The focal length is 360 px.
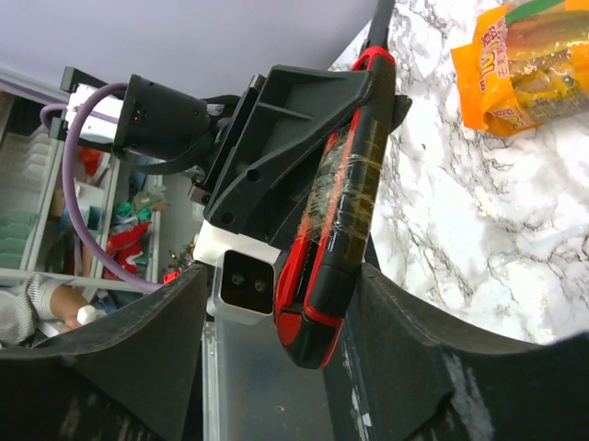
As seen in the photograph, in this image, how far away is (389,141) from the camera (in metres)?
0.57

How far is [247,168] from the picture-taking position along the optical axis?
0.22 m

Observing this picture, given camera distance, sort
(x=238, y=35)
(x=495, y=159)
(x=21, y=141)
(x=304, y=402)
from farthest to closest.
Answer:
(x=21, y=141)
(x=238, y=35)
(x=304, y=402)
(x=495, y=159)

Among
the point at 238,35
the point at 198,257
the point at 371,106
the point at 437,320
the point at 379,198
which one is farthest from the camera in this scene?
the point at 238,35

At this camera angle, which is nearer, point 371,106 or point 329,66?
point 371,106

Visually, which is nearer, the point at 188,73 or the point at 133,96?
the point at 133,96

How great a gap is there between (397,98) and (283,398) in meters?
0.61

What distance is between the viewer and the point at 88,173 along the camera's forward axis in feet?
7.41

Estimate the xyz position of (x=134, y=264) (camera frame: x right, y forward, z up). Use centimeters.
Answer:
(-96.9, 215.1, -25.0)

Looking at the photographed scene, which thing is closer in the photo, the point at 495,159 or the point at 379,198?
the point at 495,159

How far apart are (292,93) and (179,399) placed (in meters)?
0.17

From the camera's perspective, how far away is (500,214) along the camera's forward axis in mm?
409

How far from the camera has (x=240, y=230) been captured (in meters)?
0.22

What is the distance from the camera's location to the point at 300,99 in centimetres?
20.3

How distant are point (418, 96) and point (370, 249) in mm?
242

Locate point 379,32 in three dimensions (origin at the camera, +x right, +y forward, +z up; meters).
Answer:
(0.038, 0.165, 0.087)

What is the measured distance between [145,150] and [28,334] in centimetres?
92.7

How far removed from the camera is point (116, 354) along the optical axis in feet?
0.24

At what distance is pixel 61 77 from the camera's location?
718 mm

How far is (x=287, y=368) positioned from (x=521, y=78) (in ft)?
1.83

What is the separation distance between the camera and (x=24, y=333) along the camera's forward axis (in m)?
0.90

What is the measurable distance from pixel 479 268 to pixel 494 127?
163 mm

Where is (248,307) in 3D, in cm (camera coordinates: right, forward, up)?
(-3.2, 23.9, -5.6)
